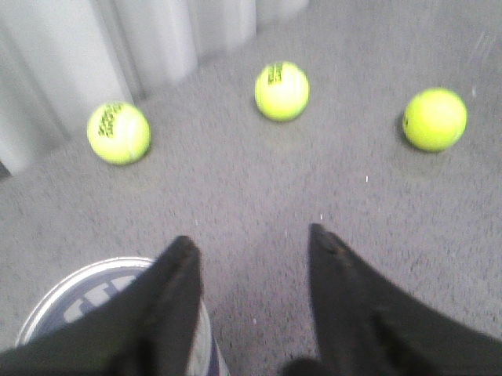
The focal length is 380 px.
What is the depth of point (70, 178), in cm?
45.3
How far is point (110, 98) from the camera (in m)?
0.507
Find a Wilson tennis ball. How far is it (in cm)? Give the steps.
Pixel: (118, 125)
Edges: (118, 102), (118, 164)
Span in pixels = 164 − 102 = 62 px
Physical span ≈ 7.0 cm
Depth = focal length × physical span ÷ span in pixels = 380 × 7.0 ÷ 62 = 42.9 cm
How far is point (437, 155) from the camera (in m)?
0.453
